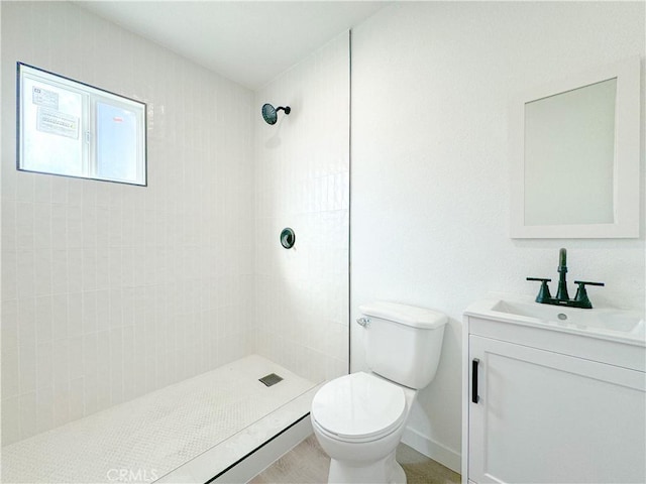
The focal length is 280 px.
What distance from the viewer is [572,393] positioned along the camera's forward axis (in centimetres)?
82

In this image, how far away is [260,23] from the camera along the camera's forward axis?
168 cm

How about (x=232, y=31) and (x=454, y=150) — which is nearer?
(x=454, y=150)

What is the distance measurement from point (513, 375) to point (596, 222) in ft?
2.13

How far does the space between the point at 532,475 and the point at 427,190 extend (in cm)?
117

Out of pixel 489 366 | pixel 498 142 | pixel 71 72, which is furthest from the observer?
pixel 71 72

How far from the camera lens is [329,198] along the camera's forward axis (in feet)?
6.18

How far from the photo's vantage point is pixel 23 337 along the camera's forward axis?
4.69 ft

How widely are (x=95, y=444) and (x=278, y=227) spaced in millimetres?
1646

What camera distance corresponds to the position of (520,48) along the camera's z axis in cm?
117

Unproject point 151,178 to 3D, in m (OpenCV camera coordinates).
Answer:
(-1.16, -0.43, 1.87)

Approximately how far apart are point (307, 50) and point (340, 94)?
45cm

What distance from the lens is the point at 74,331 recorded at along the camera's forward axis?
1588 millimetres

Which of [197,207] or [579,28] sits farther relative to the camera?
[197,207]

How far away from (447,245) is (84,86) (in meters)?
2.24

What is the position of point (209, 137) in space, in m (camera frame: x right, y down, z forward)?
(-0.89, -0.82, 2.15)

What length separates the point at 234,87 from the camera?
2299 millimetres

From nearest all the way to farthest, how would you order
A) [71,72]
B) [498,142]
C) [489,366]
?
1. [489,366]
2. [498,142]
3. [71,72]

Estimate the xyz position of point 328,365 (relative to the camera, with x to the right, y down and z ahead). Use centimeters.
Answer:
(4, 85, 190)

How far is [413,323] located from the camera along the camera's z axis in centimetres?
128

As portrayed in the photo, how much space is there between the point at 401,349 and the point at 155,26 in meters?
2.38

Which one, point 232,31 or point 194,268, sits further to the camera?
point 194,268

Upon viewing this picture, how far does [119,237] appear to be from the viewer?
174cm
